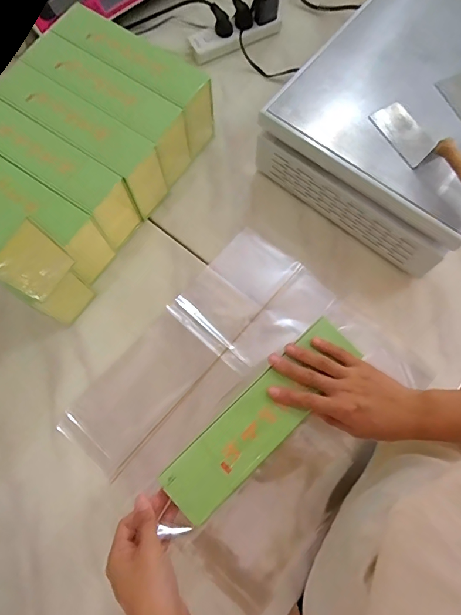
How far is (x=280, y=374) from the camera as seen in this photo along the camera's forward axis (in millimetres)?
451

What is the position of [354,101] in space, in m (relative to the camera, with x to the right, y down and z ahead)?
(0.169, -0.281, 0.545)

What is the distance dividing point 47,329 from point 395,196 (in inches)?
20.79

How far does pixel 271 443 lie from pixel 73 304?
13.17 inches

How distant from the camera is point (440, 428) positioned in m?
0.399

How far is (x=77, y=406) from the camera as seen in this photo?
1.860ft

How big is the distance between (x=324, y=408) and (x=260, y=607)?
11.01 inches

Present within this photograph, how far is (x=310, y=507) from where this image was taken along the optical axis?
55.5cm

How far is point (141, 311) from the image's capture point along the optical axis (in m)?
0.610

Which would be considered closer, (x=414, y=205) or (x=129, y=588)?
(x=129, y=588)

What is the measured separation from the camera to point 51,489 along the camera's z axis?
21.12 inches

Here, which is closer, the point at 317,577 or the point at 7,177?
the point at 317,577

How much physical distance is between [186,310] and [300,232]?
0.735 feet

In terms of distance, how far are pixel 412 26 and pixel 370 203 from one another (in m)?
0.271

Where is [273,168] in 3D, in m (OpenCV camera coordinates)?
(0.067, -0.219, 0.629)

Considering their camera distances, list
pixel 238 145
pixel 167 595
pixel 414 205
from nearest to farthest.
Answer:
pixel 167 595, pixel 414 205, pixel 238 145

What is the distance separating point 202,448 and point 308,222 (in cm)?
39.0

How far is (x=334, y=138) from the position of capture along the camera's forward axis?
52.3 centimetres

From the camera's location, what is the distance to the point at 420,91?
1.813ft

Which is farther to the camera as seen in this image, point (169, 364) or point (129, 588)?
point (169, 364)

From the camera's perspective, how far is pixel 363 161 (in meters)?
0.517

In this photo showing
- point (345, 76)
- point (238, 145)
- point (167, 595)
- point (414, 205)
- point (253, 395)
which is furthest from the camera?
point (238, 145)

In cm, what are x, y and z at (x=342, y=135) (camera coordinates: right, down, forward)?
(14.7, -22.5, 52.5)
